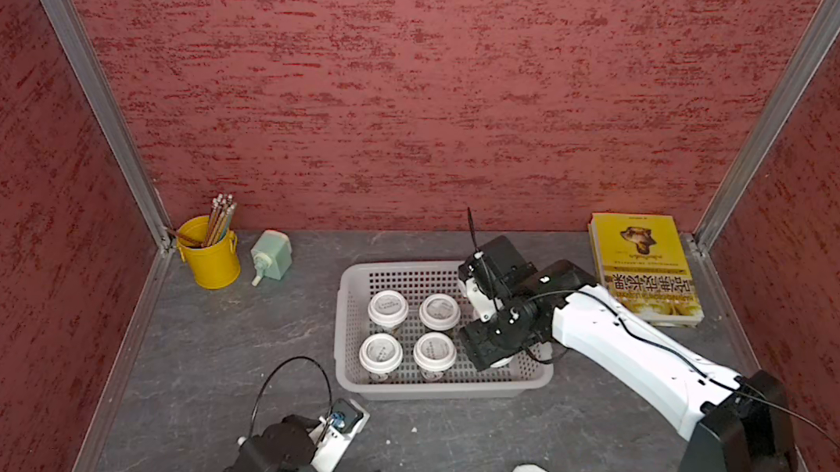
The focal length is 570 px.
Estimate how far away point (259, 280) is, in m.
1.131
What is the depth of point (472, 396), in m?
0.982
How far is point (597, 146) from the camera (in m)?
1.099
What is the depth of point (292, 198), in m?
1.192
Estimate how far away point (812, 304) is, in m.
0.943
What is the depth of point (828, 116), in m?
0.917
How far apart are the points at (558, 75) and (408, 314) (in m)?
0.488
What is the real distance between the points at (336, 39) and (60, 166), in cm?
48.8
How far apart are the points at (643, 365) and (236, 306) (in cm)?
80.3
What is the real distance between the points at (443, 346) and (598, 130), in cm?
50.7
